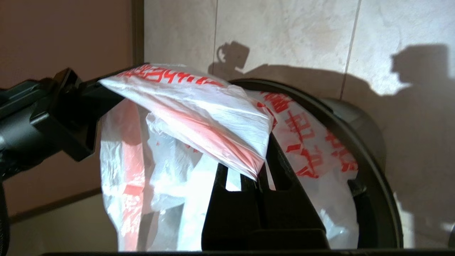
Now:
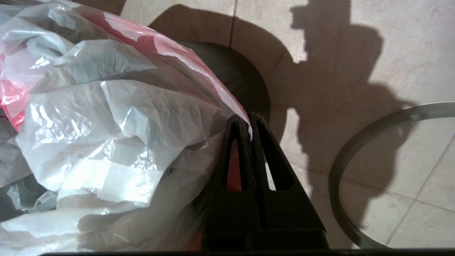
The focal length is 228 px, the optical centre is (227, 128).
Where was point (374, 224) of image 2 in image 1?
out of view
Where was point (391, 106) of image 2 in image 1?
out of view
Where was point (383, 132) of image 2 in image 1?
out of view
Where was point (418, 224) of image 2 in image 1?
out of view
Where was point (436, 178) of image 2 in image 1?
out of view
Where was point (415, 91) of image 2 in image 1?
out of view
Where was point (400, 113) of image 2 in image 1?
out of view
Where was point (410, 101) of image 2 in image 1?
out of view
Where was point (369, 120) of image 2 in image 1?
out of view
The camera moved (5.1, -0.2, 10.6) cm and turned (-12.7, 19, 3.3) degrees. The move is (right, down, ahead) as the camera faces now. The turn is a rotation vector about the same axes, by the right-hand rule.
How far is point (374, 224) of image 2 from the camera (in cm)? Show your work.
In image 1: out of view, so can't triangulate
Depth by eye ~ 34.3 cm
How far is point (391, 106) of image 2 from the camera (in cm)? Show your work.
In image 1: out of view, so can't triangulate
Depth by eye ~ 27.8 cm
